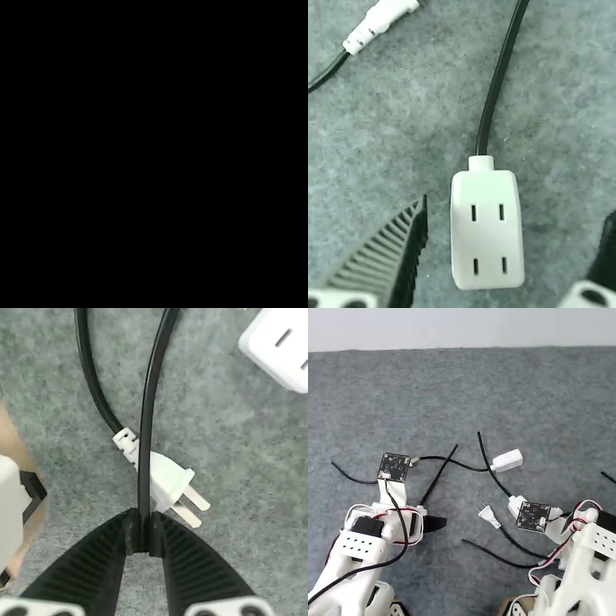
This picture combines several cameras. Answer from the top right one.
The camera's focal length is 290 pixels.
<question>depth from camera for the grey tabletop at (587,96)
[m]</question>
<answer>Approx. 0.127 meters</answer>
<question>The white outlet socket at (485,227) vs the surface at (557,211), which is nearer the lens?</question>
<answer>The white outlet socket at (485,227)</answer>
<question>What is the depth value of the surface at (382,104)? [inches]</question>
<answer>Approx. 4.8 inches</answer>
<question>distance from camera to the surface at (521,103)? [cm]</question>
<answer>Approx. 12.6 centimeters</answer>
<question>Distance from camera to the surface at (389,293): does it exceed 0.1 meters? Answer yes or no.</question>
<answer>No</answer>
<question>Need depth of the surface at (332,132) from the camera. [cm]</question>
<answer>Approx. 12.3 centimeters</answer>
